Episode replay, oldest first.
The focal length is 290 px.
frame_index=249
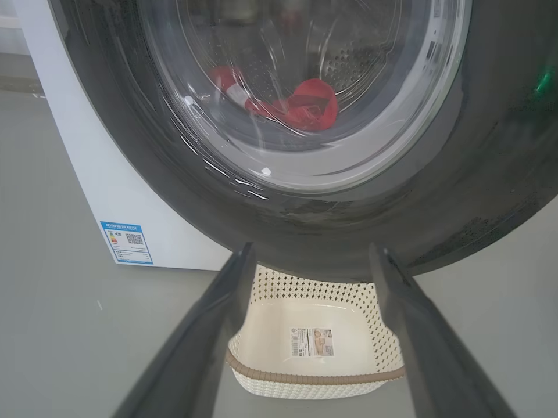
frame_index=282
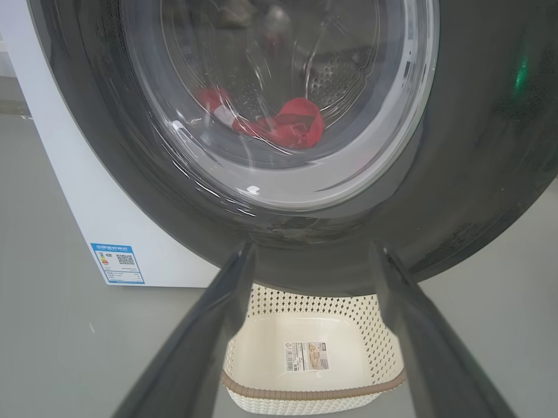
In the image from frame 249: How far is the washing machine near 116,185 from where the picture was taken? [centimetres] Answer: 46.0 cm
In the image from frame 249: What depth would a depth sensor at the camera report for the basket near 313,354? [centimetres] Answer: 48.8 cm
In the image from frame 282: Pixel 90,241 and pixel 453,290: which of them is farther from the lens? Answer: pixel 453,290
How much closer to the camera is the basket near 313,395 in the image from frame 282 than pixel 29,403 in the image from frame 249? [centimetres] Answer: 6.4 cm
